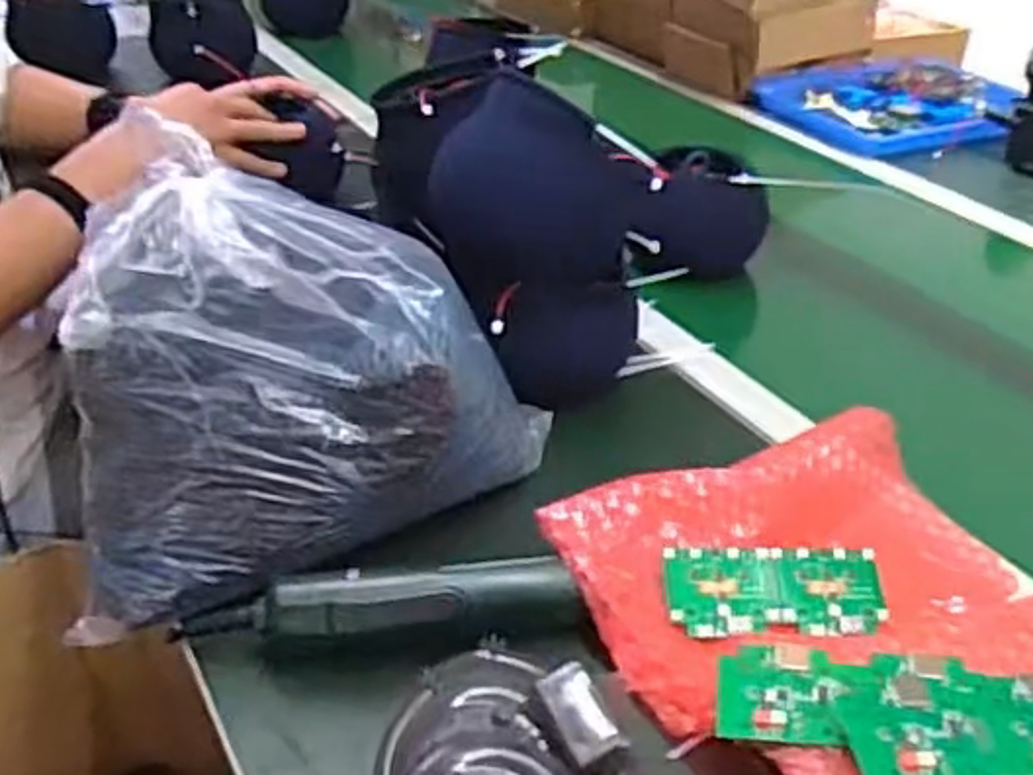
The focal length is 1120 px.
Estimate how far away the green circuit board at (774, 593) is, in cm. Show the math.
Edge pixels: (663, 593), (883, 593)
Actual size ~ 11.6 cm
Size in pixels = 883 - 663 = 220 px
Distance = focal length * actual size / size in pixels = 1120 * 11.6 / 220 = 59.1 cm
